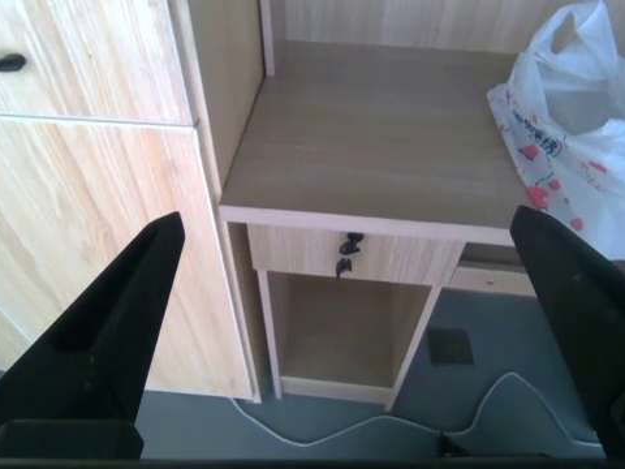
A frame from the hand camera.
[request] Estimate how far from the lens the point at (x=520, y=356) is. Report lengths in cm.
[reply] 113.7 cm
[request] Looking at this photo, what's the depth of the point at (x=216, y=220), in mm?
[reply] 560 mm
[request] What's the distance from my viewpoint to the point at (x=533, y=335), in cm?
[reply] 117.5 cm
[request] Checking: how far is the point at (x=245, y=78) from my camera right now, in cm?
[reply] 62.6 cm
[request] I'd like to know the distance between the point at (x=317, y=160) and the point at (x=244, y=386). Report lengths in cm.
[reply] 59.4 cm
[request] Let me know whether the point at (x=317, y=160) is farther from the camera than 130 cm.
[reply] no
